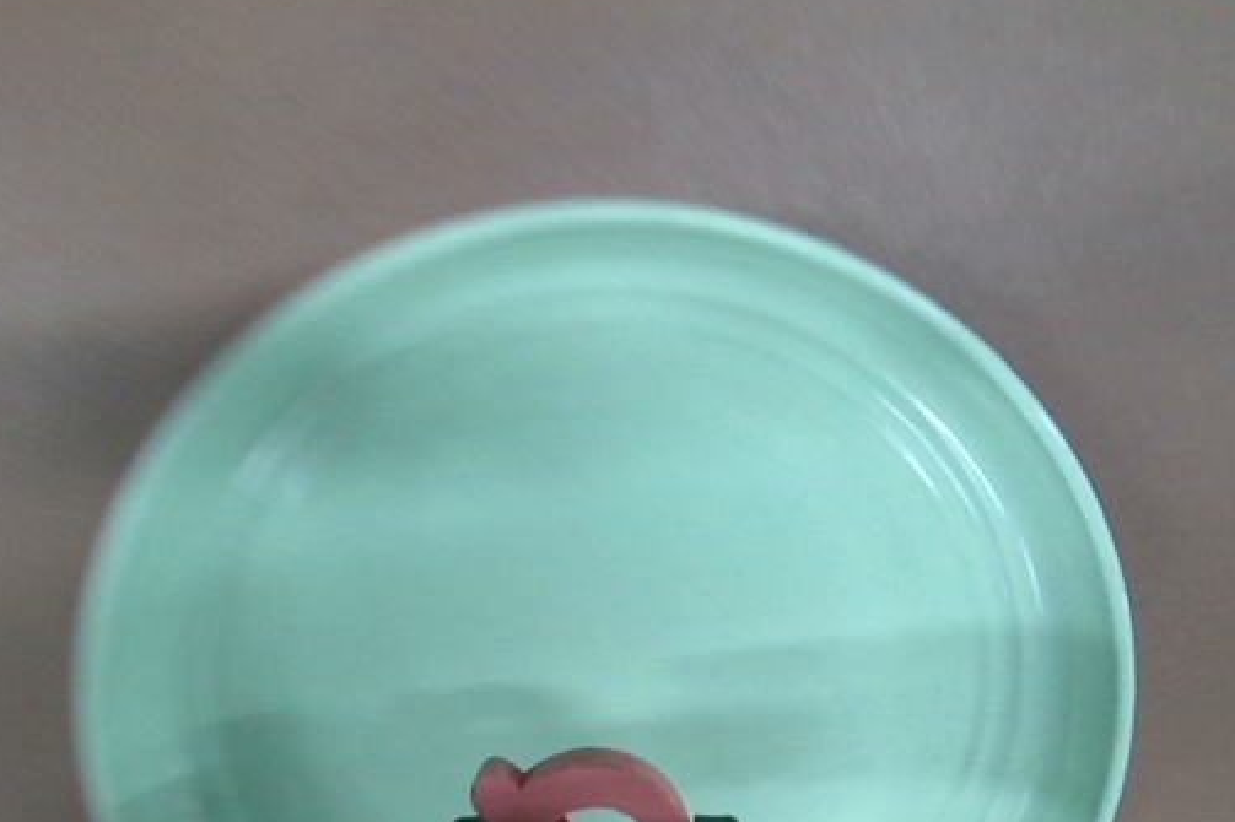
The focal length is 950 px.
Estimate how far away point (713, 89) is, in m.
0.174
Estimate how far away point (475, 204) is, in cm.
17.8
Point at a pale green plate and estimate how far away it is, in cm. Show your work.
Pixel: (646, 479)
Edges: (86, 594), (1122, 584)
Size in pixels = √((1122 - 86)² + (594 - 584)²) = 1036 px
Physical size ≈ 18.5 cm
Depth = focal length · physical size / size in pixels = 950 · 18.5 / 1036 = 17.0 cm
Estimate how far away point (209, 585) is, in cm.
18.2
